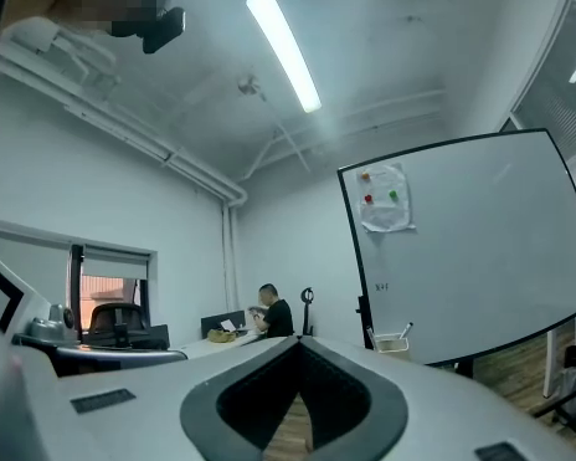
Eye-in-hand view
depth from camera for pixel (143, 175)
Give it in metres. roughly 1.855 m
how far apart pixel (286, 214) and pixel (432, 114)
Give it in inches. roughly 106.5 in
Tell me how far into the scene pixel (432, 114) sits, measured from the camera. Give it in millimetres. roughly 2137 mm
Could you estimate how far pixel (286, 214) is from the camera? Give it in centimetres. roughly 276.3 cm
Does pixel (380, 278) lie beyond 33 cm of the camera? yes
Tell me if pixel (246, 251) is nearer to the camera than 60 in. no
